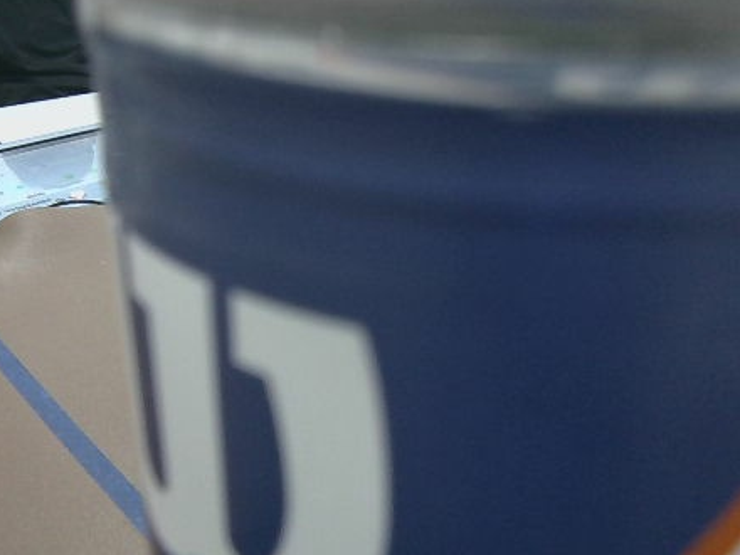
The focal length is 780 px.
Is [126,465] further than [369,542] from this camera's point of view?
Yes

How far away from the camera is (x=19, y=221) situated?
0.516m

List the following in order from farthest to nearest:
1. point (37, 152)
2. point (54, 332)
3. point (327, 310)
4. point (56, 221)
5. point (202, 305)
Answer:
point (37, 152)
point (56, 221)
point (54, 332)
point (202, 305)
point (327, 310)

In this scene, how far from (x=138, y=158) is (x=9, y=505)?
0.185 metres

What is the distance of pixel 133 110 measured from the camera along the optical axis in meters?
0.181

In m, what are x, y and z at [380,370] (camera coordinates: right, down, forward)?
(0.002, 0.016, 0.130)

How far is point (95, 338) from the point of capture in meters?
0.402

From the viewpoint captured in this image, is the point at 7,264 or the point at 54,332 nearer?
the point at 54,332

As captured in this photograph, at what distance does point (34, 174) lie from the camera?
82.4 cm

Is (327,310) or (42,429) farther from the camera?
(42,429)

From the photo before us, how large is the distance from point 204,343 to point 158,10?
0.085m

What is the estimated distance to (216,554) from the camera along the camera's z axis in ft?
0.520

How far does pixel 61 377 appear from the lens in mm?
370

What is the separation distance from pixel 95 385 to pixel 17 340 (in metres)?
0.064

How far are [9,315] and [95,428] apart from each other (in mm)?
120

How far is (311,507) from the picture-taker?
0.137m

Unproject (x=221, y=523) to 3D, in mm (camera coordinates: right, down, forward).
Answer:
(-30, 49, 155)

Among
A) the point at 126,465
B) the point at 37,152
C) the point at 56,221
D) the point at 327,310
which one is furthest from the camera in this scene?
the point at 37,152

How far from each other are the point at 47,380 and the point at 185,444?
0.234 metres

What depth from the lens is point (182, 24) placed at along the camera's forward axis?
17.9 cm

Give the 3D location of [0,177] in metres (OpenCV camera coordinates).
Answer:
(-0.391, -0.106, 0.815)

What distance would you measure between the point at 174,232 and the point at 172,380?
32 millimetres

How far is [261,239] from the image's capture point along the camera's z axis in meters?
0.143
